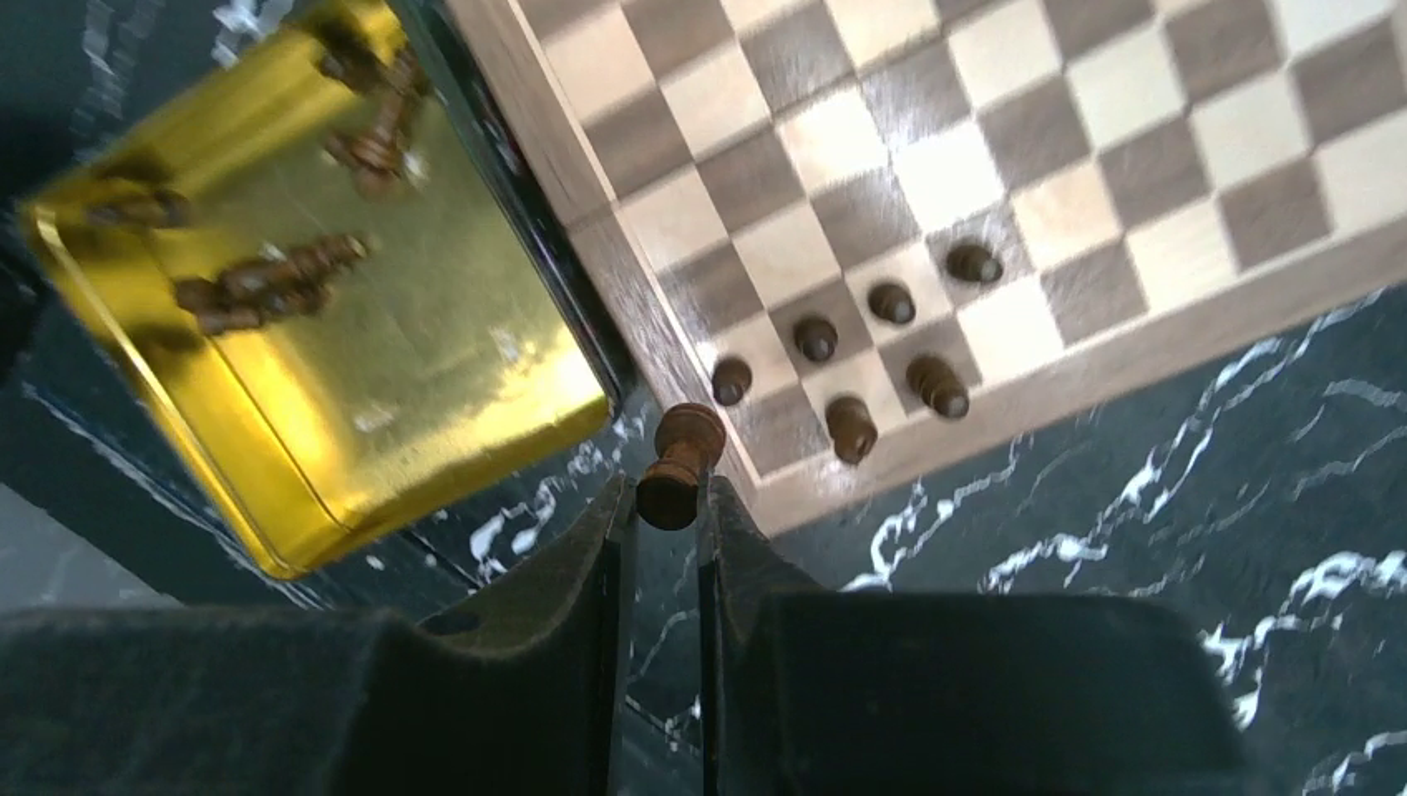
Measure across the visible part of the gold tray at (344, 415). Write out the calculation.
Actual size ~ 17.7 cm
Edges: (190, 90), (429, 511)
Size in the image = sqrt((429 - 190)**2 + (511 - 90)**2) = 484 px
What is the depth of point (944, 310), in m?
0.259
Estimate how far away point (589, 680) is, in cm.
7.7
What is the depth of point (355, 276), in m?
0.300
